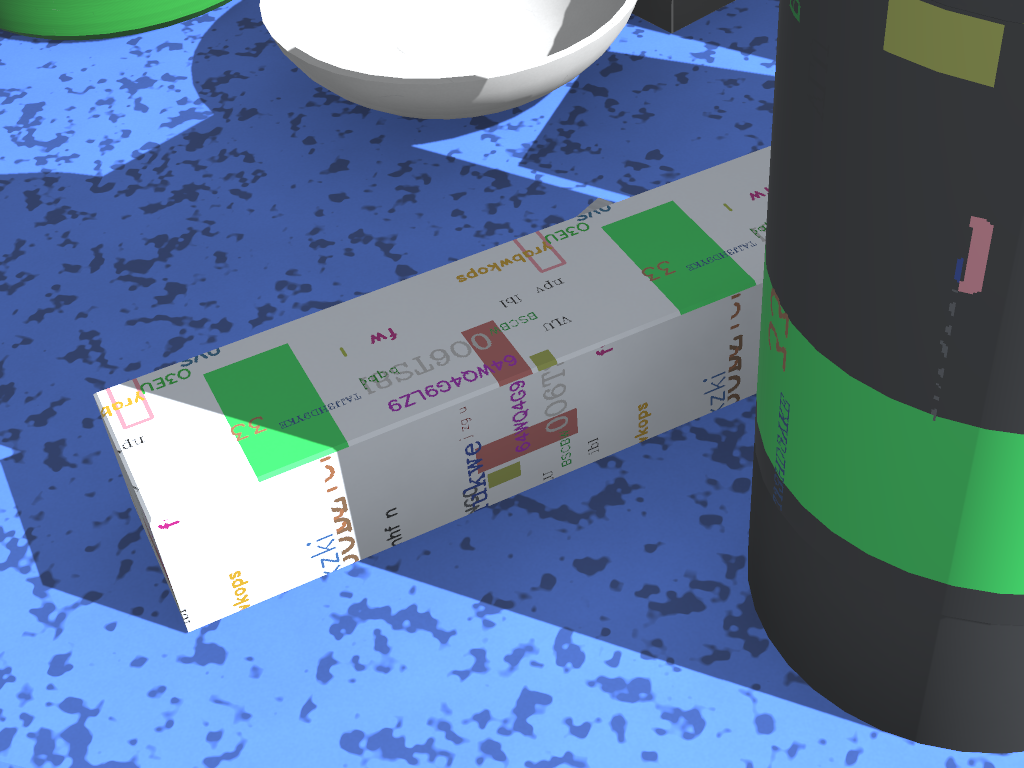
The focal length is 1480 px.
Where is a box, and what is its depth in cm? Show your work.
Location: (444, 390)
Edge pixels: (431, 270), (513, 494)
Size in pixels = sqrt((513 - 431)^2 + (494 - 270)^2) = 239 px
Actual size: about 5.5 cm
Distance = focal length * actual size / size in pixels = 1480 * 5.5 / 239 = 34.1 cm
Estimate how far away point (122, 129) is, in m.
0.466
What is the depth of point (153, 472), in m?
0.304
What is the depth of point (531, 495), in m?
0.341
